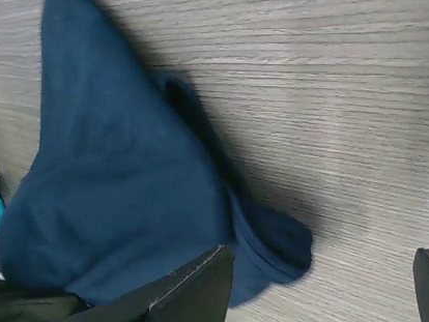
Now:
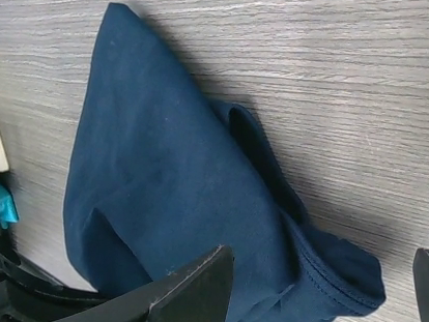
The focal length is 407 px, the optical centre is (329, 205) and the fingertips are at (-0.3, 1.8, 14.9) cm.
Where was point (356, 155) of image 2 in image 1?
[326, 141]
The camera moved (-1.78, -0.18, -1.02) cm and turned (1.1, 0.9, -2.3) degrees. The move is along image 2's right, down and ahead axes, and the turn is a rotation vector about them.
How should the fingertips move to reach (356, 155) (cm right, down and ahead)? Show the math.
In image 1: (326, 141)
Lens distortion: small
Corrected for the turn = (326, 141) rotated by (-1.1, -0.9, 2.3) degrees = (322, 149)
Disparity in x = 322 - 356 = -34 px
Pixels from centre = 322 - 329 = -7 px
Depth = (focal length * move right - pixels from centre * move ahead) / disparity = (407 * (-1.78) - (-7) * (-1.02)) / (-34) = (-724.46 - 7.14) / (-34) = -731.6 / (-34) = 21.5 cm
Right of the camera = (x - centre x) * depth / focal length = (356 - 329) * 21.5 / 407 = 1.4 cm
Down from the camera = (y - centre y) * depth / focal length = (155 - 205) * 21.5 / 407 = -2.6 cm
From the fingertips = (right, down, depth) - fingertips = (1.4, -2.6, 21.5) - (-0.3, 1.8, 14.9) = (1.7, -4.4, 6.6) cm
Would closing now pinch that exact spot? no
